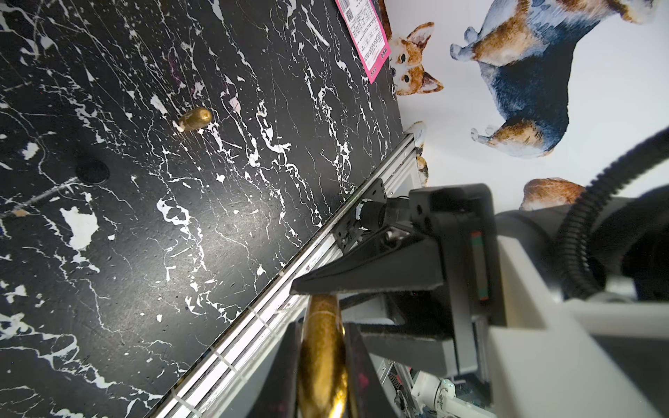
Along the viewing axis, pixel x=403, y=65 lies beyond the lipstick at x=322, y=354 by 521 mm.
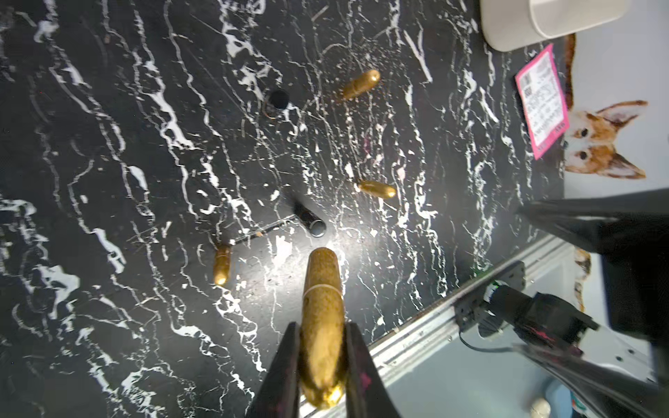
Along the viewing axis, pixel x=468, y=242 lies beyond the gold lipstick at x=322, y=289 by 345 mm.
